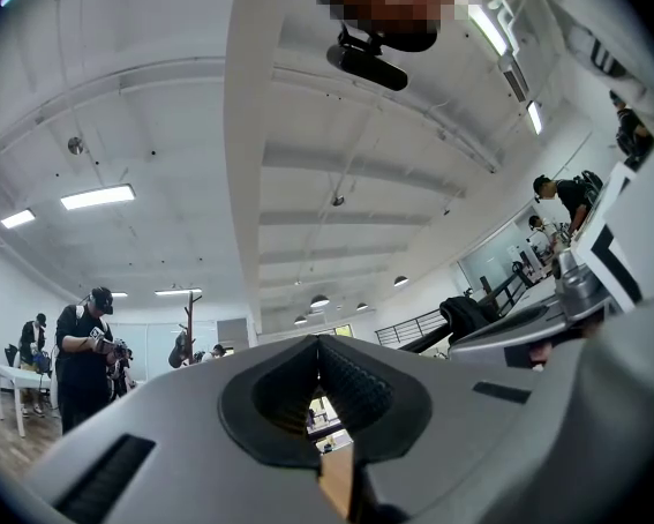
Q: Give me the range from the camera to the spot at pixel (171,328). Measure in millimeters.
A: The depth is 4061 millimeters.
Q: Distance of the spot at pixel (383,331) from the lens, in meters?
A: 7.585 meters, roughly.
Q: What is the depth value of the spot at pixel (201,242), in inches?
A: The depth is 135.2 inches.
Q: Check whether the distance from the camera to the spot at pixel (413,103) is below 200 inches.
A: Yes.
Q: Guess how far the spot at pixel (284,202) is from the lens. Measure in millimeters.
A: About 3277 millimeters from the camera.
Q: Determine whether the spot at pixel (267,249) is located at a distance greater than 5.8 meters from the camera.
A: No.
